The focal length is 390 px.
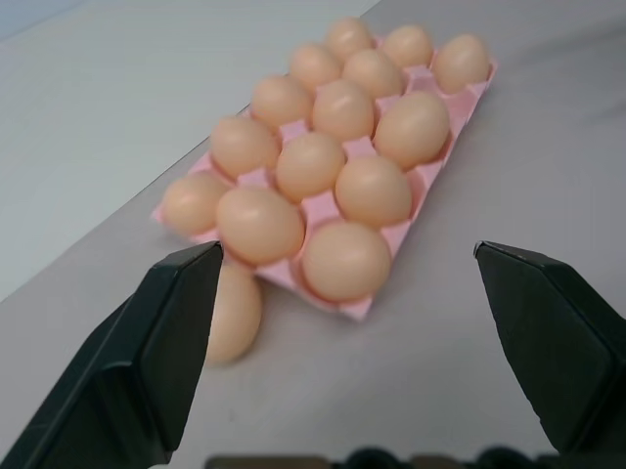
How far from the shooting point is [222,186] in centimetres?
21.1

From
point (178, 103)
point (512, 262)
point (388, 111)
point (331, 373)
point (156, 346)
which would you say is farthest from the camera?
point (178, 103)

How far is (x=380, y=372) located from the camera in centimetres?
16.6

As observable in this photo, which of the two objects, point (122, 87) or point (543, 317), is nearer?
point (543, 317)

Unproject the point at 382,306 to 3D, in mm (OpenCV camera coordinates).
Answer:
(33, 34, 186)

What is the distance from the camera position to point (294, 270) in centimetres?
18.5

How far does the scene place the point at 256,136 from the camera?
0.223 metres

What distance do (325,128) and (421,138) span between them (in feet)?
0.177

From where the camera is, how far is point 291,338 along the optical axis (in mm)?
184

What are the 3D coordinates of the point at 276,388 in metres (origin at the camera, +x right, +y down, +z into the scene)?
(-0.016, 0.067, 0.169)

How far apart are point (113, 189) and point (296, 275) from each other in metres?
0.161

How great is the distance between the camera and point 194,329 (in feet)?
0.262

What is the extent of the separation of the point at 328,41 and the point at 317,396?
0.810 ft

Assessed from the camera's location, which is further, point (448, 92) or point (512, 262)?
point (448, 92)

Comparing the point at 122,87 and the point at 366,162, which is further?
the point at 122,87

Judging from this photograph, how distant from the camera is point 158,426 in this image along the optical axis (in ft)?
0.218

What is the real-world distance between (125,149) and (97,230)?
7.3 cm

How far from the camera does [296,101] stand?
238 millimetres

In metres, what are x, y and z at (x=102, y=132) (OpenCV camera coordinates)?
(-0.168, -0.083, 0.305)

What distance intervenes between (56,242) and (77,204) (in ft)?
0.104

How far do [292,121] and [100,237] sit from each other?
0.142 meters

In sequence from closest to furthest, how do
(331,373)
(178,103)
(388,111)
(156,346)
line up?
(156,346)
(331,373)
(388,111)
(178,103)

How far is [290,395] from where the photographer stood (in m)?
0.166
